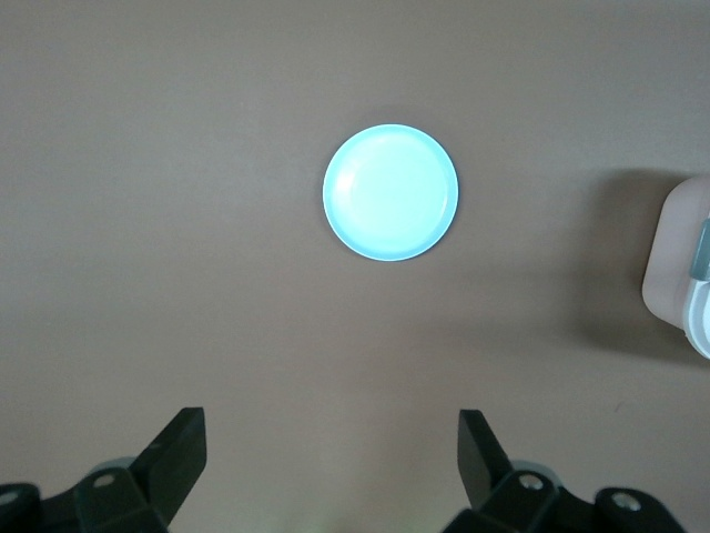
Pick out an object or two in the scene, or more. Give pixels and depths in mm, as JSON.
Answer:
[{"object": "table", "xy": [332, 466], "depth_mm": 678}]

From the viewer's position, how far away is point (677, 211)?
531 mm

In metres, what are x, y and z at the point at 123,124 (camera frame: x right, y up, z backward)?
(-0.347, 0.216, -0.629)

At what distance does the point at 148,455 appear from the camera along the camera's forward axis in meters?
0.12

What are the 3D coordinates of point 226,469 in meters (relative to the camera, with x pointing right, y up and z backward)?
(-0.214, -0.321, -0.694)

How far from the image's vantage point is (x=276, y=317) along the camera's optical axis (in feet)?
2.14

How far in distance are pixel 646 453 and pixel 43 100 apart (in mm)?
1038

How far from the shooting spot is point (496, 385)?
2.092 ft

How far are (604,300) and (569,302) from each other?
0.156 ft

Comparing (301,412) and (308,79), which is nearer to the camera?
(308,79)

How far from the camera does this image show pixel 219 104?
2.015 ft

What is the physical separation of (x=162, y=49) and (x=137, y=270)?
32.5 centimetres

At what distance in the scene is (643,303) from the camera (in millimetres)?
603

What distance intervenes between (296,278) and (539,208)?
360mm

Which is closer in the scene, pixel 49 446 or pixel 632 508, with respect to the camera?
pixel 632 508

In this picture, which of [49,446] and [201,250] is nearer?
[201,250]

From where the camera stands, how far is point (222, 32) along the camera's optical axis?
0.60 m

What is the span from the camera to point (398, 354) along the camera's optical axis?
2.111ft
